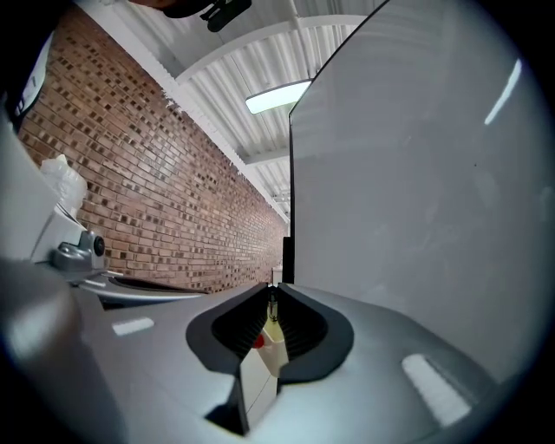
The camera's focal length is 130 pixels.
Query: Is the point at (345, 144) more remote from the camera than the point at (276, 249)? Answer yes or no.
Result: no
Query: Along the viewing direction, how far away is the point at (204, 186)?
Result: 1346 mm
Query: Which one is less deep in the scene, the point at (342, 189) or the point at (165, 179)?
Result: the point at (342, 189)
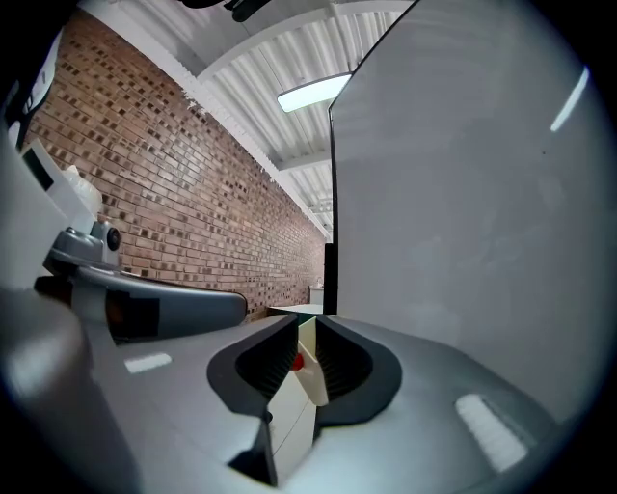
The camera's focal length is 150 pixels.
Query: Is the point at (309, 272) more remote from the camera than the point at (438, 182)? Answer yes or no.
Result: yes
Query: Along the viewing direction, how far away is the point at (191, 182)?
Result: 910 mm
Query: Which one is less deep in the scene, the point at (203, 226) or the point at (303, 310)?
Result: the point at (203, 226)
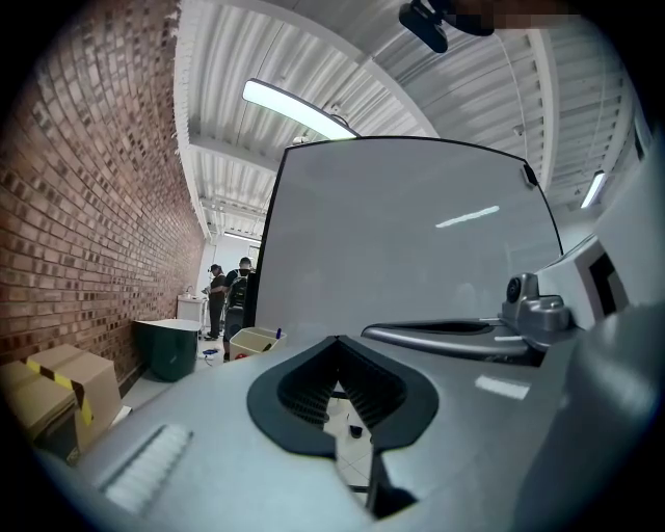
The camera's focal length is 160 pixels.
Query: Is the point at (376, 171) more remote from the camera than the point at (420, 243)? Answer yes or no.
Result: yes
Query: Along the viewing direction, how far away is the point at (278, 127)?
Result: 1449 mm
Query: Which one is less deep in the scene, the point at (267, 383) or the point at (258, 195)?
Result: the point at (267, 383)
